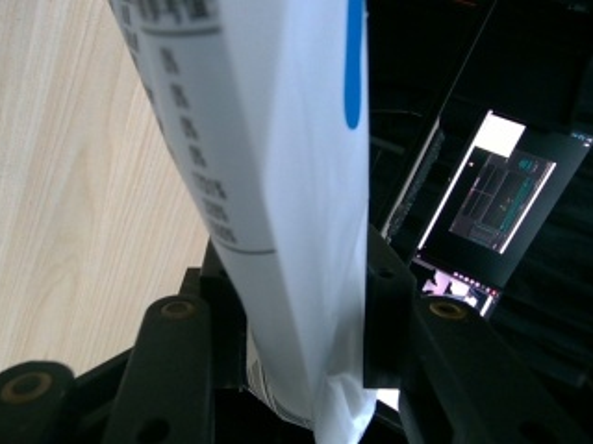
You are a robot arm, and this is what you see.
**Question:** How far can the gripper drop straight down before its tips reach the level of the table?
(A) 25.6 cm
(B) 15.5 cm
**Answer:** B

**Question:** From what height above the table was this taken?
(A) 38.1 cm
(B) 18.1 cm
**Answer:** B

